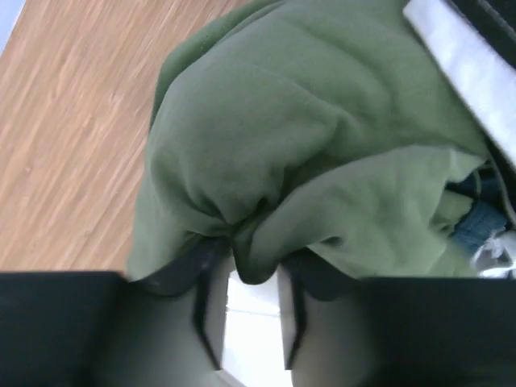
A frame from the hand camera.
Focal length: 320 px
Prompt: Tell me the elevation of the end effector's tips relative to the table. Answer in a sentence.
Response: The tips are 8.3 centimetres up.

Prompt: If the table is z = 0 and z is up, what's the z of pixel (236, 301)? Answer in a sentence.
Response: Its height is 3.4 centimetres.

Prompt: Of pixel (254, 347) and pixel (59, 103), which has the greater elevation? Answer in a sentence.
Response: Pixel (254, 347) is higher.

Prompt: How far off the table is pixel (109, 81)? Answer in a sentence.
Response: It's 0.0 centimetres up.

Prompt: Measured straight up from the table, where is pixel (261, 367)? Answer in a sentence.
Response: Its height is 3.6 centimetres.

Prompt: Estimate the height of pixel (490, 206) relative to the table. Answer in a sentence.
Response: Its height is 6.3 centimetres.

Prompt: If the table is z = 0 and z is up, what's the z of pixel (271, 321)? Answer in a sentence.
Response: Its height is 3.1 centimetres.

